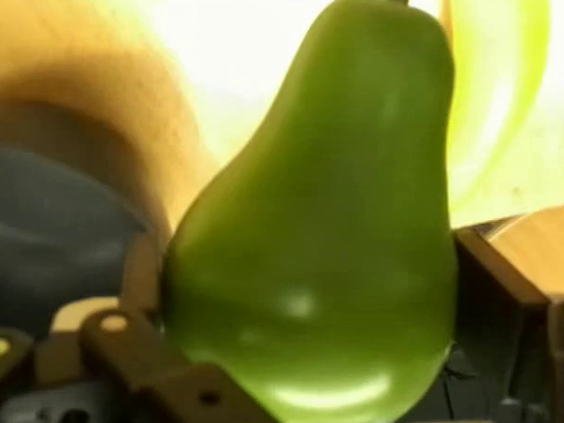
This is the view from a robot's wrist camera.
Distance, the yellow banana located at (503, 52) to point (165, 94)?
150 millimeters
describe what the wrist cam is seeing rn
A shiny green pear fills the middle of the view, between the dark gripper fingers. Behind it is a brightly lit surface with a yellow-green curved item at the upper right, and a dark rounded object sits on the left.
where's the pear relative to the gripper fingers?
between them
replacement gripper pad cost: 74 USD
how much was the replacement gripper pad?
The replacement gripper pad costs 74 USD.
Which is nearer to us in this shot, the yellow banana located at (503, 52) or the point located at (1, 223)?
The yellow banana
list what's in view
A green pear, dark gripper fingers, a dark rounded object and a yellow-green curved item that looks like a banana.
